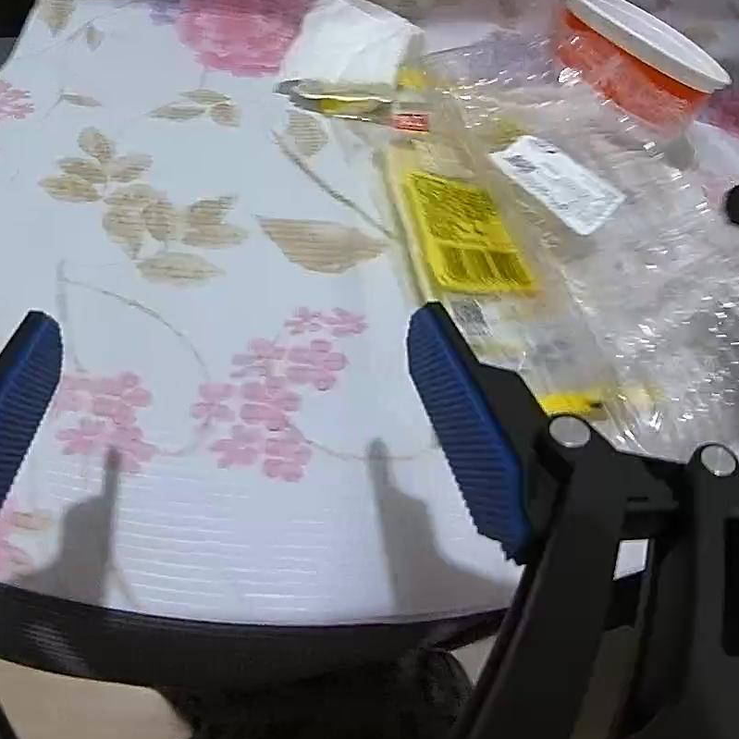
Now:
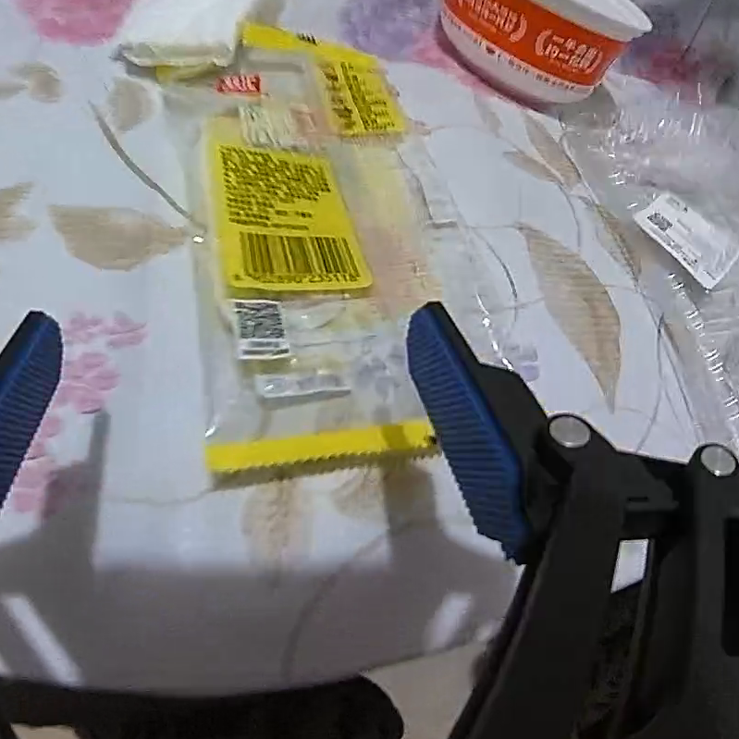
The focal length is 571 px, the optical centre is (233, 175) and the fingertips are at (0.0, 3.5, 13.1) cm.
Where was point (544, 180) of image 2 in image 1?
[650, 212]
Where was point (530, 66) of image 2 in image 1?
[630, 113]
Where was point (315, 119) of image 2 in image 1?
[474, 154]
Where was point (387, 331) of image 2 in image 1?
[553, 326]
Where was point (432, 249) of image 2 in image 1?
[579, 263]
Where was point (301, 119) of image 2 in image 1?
[463, 153]
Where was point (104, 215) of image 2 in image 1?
[309, 226]
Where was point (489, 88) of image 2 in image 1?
[597, 131]
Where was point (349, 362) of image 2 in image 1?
[526, 347]
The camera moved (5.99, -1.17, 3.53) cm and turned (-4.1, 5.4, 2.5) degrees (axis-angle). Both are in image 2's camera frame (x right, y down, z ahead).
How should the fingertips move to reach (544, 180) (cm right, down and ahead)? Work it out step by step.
Same point in image 1: (650, 212)
Lens distortion: too large to triangulate
Depth: about 25.4 cm
Right of the camera: about 15.5 cm
Down from the camera: about 0.3 cm
Offset = (right, down, depth) - fingertips = (15.5, 0.3, 25.4) - (0.0, 3.5, 13.1) = (15.5, -3.2, 12.3) cm
Between the fingers? no
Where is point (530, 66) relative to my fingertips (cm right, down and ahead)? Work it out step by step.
Same point in image 1: (630, 113)
Lens distortion: too large to triangulate
Depth: about 28.9 cm
Right of the camera: about 16.9 cm
Down from the camera: about -6.2 cm
Offset = (right, down, depth) - fingertips = (16.9, -6.2, 28.9) - (0.0, 3.5, 13.1) = (16.9, -9.7, 15.8) cm
Between the fingers? no
